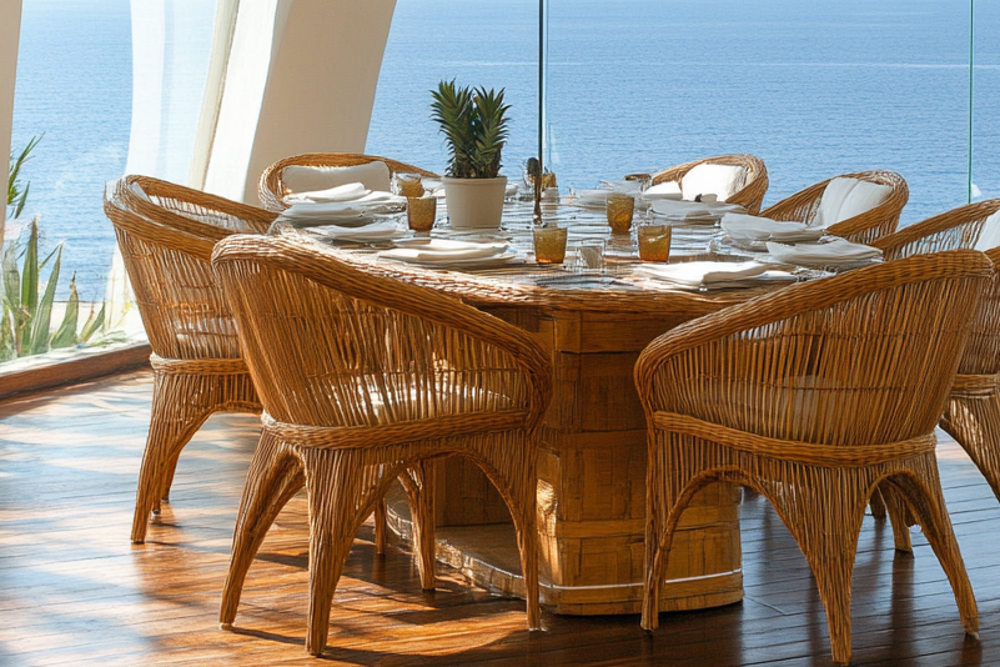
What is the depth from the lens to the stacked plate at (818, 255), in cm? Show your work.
Opposite edges: (769, 255), (883, 255)
Actual size across the view ≈ 24.0 cm
Apparent size = 883 - 769 = 114 px
Focal length ≈ 1680 px
Distance from the camera = focal length · actual size / apparent size = 1680 · 24.0 / 114 = 353.7 cm
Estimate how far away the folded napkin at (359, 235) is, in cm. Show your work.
Opposite edges: (318, 238), (408, 229)
Actual size across the view ≈ 21.5 cm
Apparent size = √((408 - 318)² + (238 - 229)²) = 90 px
Distance from the camera = focal length · actual size / apparent size = 1680 · 21.5 / 90 = 401.3 cm
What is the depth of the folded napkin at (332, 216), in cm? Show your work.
Opposite edges: (278, 218), (386, 216)
Actual size across the view ≈ 27.1 cm
Apparent size = √((386 - 278)² + (218 - 216)²) = 108 px
Distance from the camera = focal length · actual size / apparent size = 1680 · 27.1 / 108 = 421.6 cm
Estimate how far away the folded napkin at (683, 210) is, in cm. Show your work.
Opposite edges: (648, 210), (717, 217)
Actual size across the view ≈ 17.5 cm
Apparent size = √((717 - 648)² + (217 - 210)²) = 69 px
Distance from the camera = focal length · actual size / apparent size = 1680 · 17.5 / 69 = 426.1 cm
